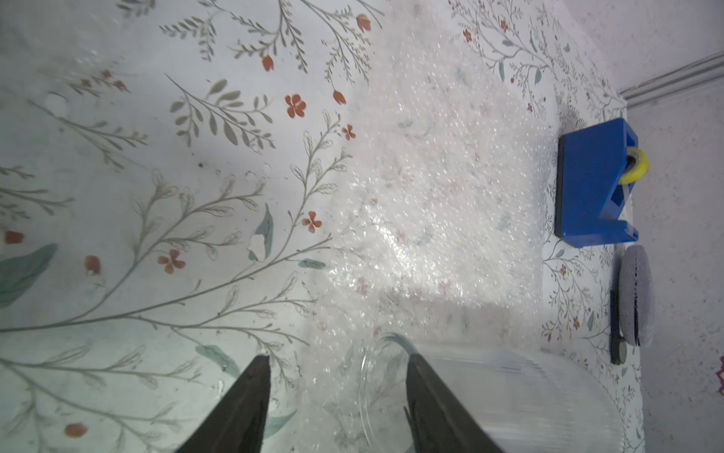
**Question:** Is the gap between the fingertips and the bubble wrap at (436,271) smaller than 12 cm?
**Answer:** No.

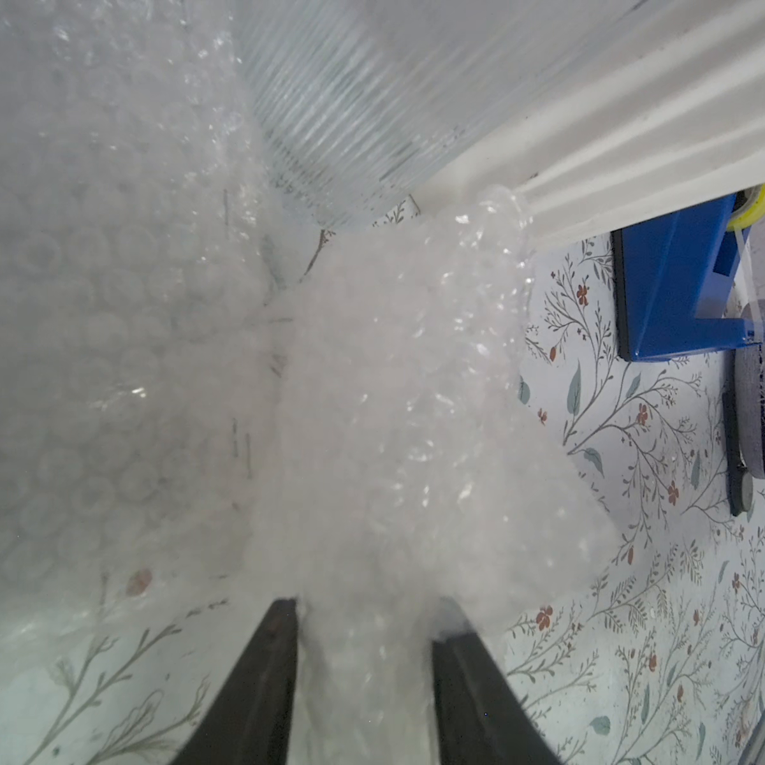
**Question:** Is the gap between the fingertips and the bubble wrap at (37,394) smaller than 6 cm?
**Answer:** No.

